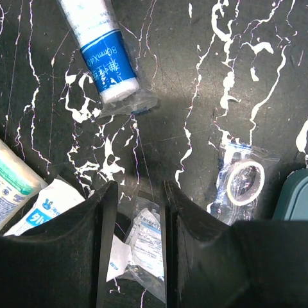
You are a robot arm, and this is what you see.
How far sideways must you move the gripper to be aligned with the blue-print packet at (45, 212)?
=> 7.9 cm to the left
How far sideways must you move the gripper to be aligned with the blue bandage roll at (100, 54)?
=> 2.6 cm to the left
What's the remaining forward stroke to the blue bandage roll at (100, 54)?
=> 8.1 cm
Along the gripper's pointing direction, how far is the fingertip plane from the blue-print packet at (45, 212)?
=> 1.6 cm
